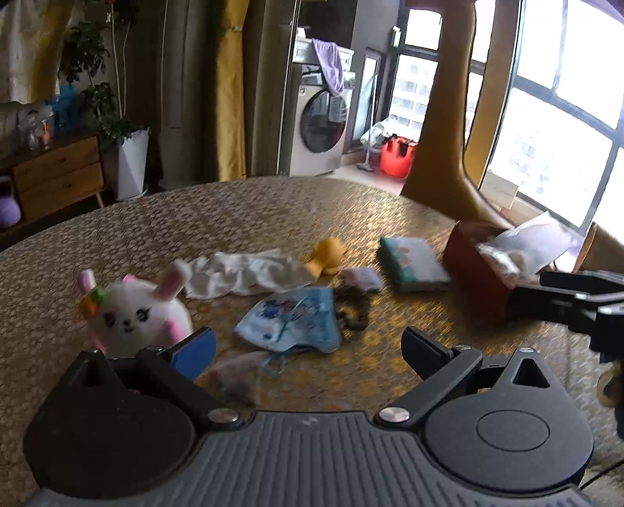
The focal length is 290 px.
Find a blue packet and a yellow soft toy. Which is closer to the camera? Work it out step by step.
Blue packet: pixel (300, 317), depth ~ 33.4 cm
Yellow soft toy: pixel (328, 254), depth ~ 40.9 cm
Compare the depths: 33.4 < 40.9
Closer to the camera: blue packet
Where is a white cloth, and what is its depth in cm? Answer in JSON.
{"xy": [265, 272], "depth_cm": 38.7}
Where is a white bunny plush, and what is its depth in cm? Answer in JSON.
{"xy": [133, 314], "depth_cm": 21.6}
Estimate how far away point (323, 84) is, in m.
1.676
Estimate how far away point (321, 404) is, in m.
0.256
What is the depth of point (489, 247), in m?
0.437
